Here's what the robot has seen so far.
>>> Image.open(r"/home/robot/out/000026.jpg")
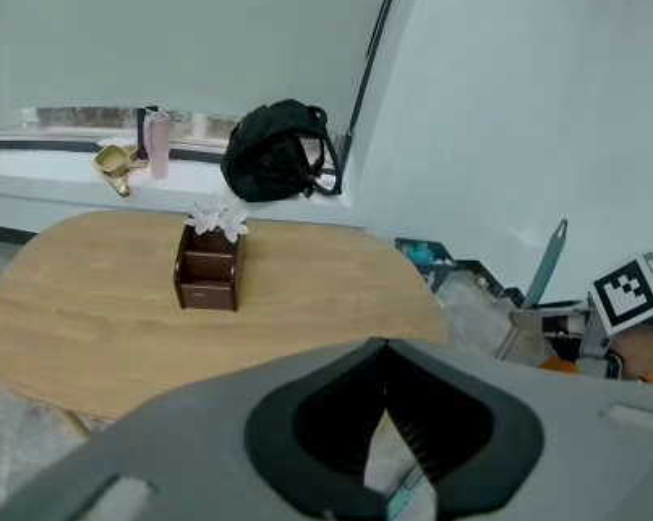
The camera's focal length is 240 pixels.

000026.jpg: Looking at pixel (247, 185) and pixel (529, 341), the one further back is pixel (529, 341).
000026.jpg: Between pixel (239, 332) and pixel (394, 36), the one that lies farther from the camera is pixel (394, 36).
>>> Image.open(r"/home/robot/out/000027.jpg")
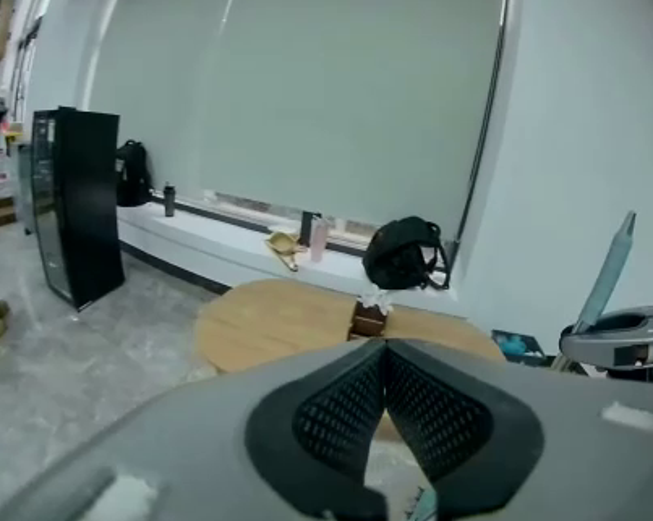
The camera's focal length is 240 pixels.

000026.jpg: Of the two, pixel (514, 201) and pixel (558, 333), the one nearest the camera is pixel (558, 333).
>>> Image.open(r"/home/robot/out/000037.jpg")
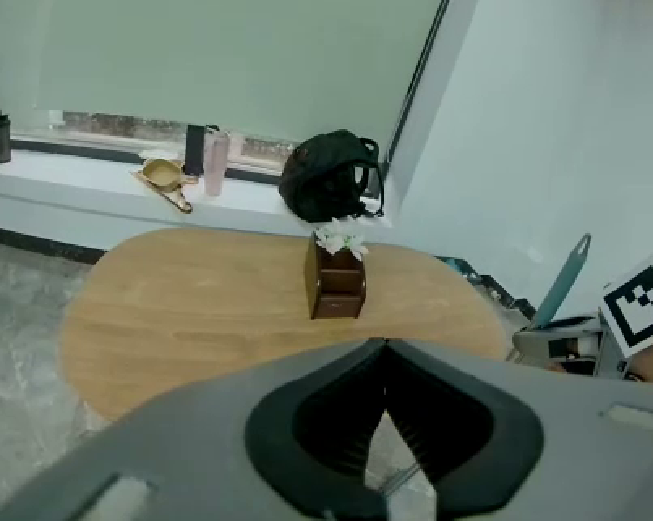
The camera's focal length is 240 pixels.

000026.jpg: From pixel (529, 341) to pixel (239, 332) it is 138.5 cm.
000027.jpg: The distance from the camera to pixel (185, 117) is 147.1 cm.
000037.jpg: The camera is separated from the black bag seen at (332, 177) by 85.7 cm.
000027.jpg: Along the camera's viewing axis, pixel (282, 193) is 144.8 cm out.
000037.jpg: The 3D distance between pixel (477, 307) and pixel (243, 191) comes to 99.8 cm.
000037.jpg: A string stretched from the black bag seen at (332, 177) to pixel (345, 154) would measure 9.5 cm.
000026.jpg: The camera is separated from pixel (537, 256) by 105.5 cm.
